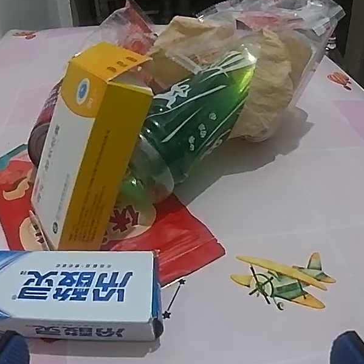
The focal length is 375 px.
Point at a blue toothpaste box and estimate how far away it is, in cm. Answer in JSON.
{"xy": [21, 291], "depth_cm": 20.0}
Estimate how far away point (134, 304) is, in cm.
19.6
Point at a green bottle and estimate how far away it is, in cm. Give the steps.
Location: (197, 127)
Edge pixels: (162, 91), (216, 146)
Span in the image = sqrt((216 - 162)**2 + (146 - 91)**2) = 77 px
Physical span ~ 5.8 cm
Depth = focal length * physical span / span in the image = 375 * 5.8 / 77 = 28.2 cm
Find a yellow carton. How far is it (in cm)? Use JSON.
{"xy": [93, 148], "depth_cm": 20.8}
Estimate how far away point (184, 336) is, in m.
0.221
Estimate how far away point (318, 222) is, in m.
0.279
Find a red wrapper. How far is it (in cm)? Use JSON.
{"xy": [175, 239], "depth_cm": 27.0}
